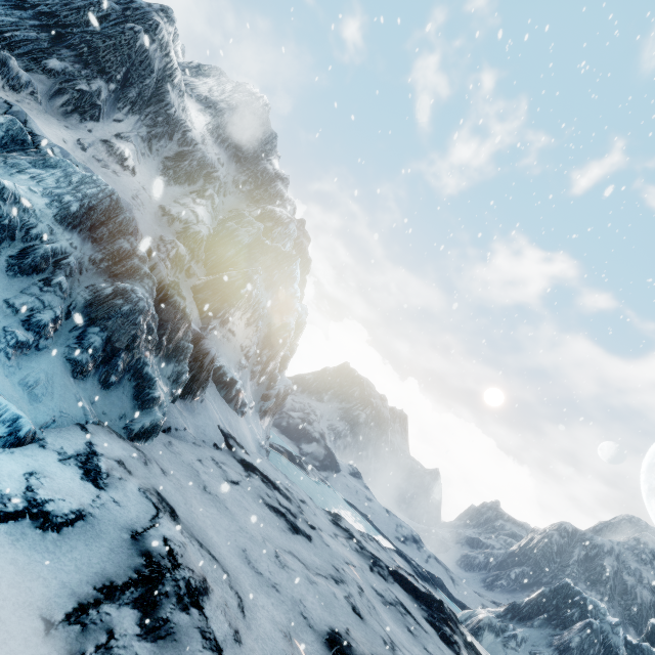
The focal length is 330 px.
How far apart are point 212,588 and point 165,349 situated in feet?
28.9

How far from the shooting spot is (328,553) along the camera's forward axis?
1380 cm

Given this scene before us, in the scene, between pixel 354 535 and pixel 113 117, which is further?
pixel 113 117

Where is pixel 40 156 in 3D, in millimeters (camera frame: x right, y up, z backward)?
(-8670, 5177, -9891)

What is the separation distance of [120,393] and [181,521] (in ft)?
13.6

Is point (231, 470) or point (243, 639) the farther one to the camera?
point (231, 470)

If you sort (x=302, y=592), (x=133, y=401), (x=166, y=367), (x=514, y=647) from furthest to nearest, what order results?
(x=514, y=647) > (x=166, y=367) > (x=133, y=401) > (x=302, y=592)

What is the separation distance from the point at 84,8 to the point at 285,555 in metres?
31.2

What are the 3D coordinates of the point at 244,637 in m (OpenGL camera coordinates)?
(-1.41, -5.23, -5.53)

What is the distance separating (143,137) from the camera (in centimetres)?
2320

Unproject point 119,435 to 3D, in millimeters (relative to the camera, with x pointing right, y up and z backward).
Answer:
(-5410, -2805, -8508)

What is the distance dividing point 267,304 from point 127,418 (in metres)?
19.5

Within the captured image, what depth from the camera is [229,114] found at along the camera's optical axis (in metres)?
34.1

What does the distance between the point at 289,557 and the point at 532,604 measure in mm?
25679

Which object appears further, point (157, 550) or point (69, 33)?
point (69, 33)

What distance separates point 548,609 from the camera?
2389cm

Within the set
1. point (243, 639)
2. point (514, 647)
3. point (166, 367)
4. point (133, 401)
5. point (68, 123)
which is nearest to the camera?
point (243, 639)

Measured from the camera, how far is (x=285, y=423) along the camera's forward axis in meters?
56.1

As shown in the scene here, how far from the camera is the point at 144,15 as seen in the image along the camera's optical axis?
2234 centimetres

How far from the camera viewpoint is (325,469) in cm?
5084

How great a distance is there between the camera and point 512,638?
69.8 feet

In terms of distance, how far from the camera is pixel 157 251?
64.0ft

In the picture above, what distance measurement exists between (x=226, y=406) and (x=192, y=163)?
65.0 feet
